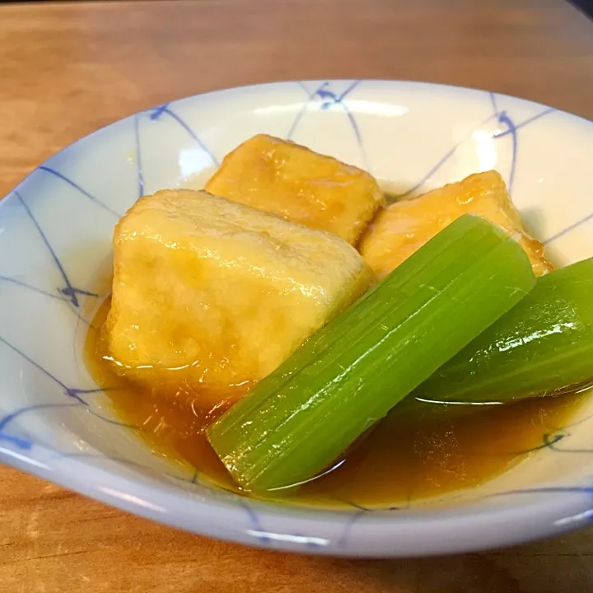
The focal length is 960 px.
Prompt: What depth does the camera see the green celery stalk at pixel (371, 356) at? I need it in millimetres. Reply in plain English.
Response: Close to 142 mm.

Prompt: I'd like the distance from the camera to point (495, 352). I need it in millimetres. Reply in plain English.
Response: About 155 mm from the camera.

Prompt: Give me the depth of the fried tofu block at pixel (220, 291). I need it in millimetres. Reply in plain English.
Response: The depth is 152 mm.

Prompt: Checking: how far is point (35, 245) from my camera right now? I need it in millimetres. Reply in plain English.
Response: The camera is 166 mm from point (35, 245).

Prompt: Based on this photo, what's the distance between the fried tofu block at pixel (220, 291) and the green celery stalk at pixel (371, 356)? I need it in millimetres. Reply in plain English.
Response: ~27 mm

Prompt: Where along the depth axis is point (2, 253), counting from the camera? I need it in millimetres. Reply in plain English.
Response: 159 mm.

Prompt: How far is point (35, 245) away from point (300, 394)? I need it in millimetres. Reply in plain English.
Response: roughly 57 mm

Prompt: Would point (300, 394) be more than 300 mm from the camera in this shot?
Response: Nope.

